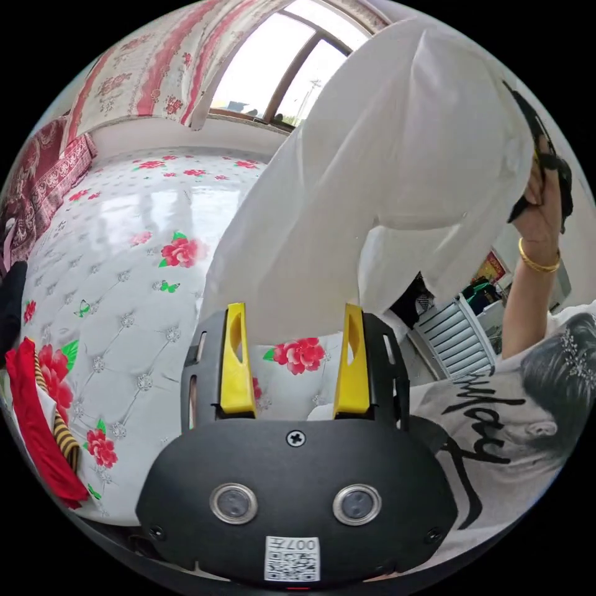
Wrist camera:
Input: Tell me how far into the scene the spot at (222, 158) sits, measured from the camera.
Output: 1072mm
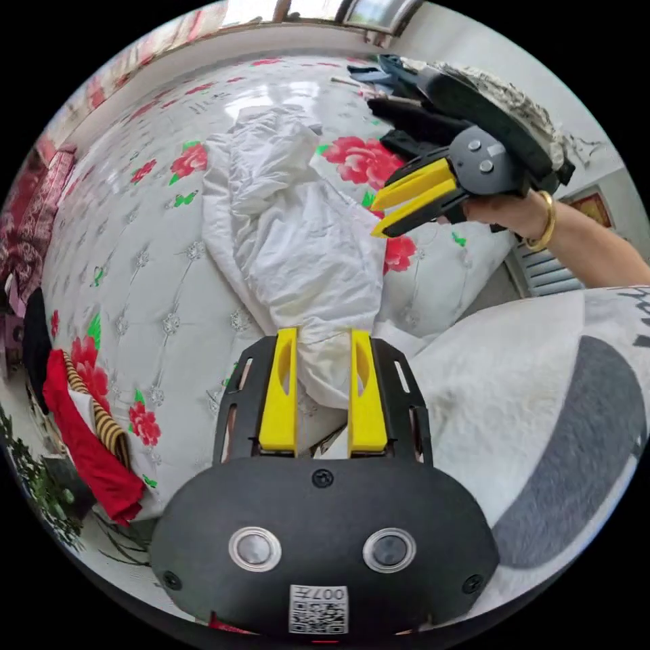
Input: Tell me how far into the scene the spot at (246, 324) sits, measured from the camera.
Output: 245mm
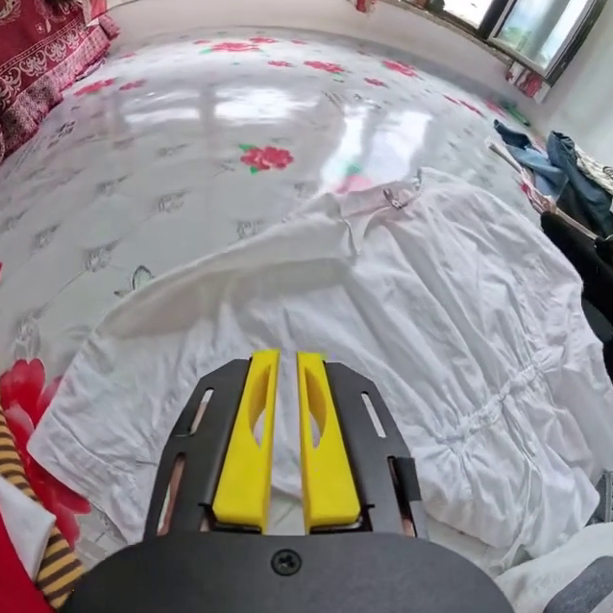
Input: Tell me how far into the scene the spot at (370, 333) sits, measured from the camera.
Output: 286mm
